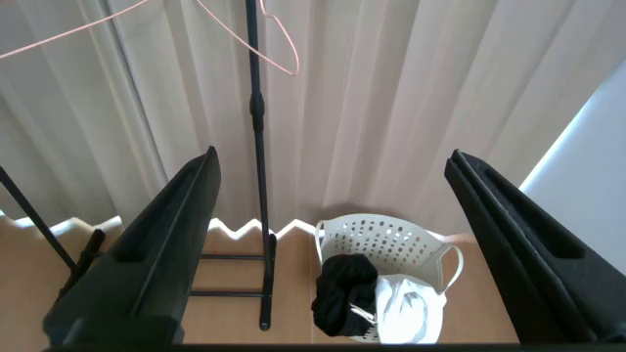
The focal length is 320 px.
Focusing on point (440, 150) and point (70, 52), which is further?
point (440, 150)

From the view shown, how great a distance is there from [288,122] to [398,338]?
72.4 centimetres

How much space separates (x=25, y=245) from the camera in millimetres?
1320

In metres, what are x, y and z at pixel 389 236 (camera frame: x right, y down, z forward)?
(0.295, 0.226, 1.206)

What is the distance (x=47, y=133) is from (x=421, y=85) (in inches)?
47.37

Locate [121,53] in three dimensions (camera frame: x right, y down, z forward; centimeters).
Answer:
(-50.3, -32.7, 83.1)

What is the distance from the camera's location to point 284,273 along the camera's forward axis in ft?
4.321

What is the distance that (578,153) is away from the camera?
1.033 metres

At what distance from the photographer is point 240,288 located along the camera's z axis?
1.254 m

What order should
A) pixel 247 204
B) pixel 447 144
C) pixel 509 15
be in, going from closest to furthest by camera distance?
1. pixel 509 15
2. pixel 447 144
3. pixel 247 204

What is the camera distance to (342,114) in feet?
3.293

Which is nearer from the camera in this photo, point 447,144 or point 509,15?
point 509,15

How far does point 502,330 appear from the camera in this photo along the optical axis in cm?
122.9

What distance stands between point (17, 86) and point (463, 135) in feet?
4.542

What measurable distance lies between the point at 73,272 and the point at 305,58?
3.905 ft

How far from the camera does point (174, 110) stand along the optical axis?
0.999 metres

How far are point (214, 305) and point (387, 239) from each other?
2.315 ft

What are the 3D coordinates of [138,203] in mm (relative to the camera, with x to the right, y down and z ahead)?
(-712, 112, 1296)

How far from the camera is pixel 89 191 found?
1.240 meters

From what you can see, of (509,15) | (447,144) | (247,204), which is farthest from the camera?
(247,204)

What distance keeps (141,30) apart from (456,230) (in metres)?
1.479

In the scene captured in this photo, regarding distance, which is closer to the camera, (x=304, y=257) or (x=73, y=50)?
(x=73, y=50)

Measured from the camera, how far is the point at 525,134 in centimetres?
108.9
